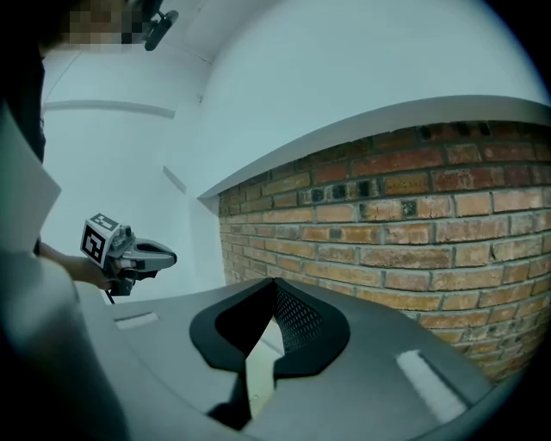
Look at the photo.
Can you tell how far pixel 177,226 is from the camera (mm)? Around 777 millimeters.
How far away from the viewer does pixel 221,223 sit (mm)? Around 859 millimeters.
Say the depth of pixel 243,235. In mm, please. 675 millimeters or so.
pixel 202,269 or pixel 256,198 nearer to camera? That would be pixel 256,198.
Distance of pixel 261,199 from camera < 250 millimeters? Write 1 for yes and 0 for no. 0
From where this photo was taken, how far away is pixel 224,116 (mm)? Around 479 millimeters.
